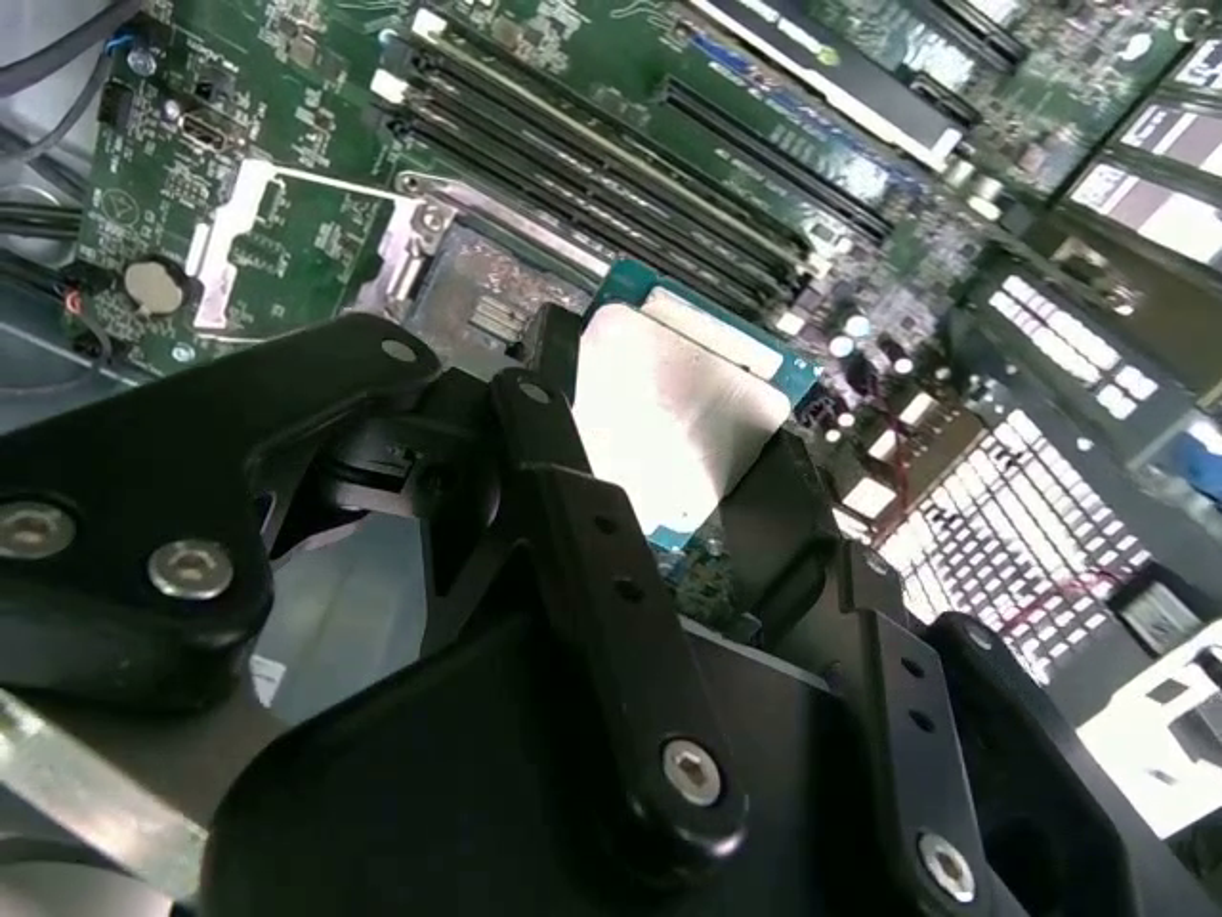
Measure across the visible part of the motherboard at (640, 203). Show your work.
True size ≈ 33.1 cm
Edge pixels: (88, 203), (1049, 203)
Apparent size = 1049 − 88 = 961 px
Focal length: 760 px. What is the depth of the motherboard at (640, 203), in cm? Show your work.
Depth = focal length × true size / apparent size = 760 × 33.1 / 961 = 26.2 cm
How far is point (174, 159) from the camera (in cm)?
25.2
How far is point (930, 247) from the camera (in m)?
0.264
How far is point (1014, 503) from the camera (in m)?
0.237
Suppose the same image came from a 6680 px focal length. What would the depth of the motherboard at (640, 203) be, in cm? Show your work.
Depth = focal length × true size / apparent size = 6680 × 33.1 / 961 = 230.1 cm
